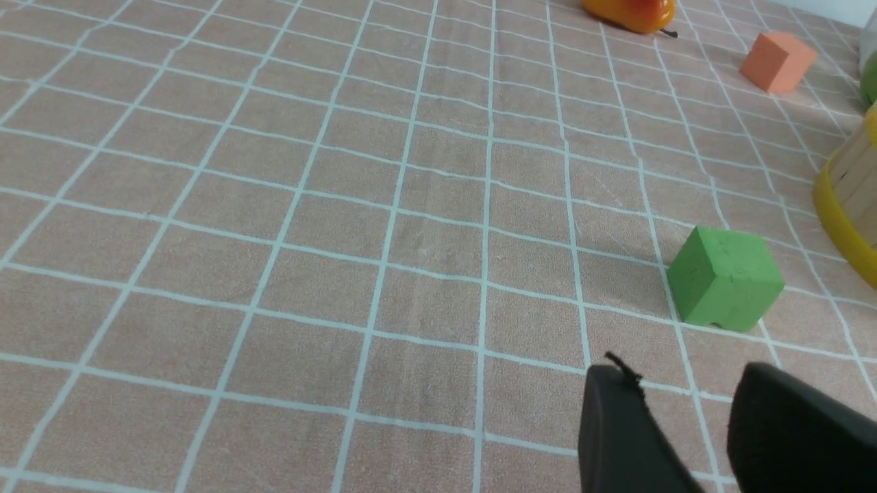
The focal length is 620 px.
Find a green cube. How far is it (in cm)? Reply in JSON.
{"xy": [725, 287], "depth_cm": 25.9}
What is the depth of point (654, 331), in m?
0.28
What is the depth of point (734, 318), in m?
0.27
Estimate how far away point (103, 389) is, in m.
0.21
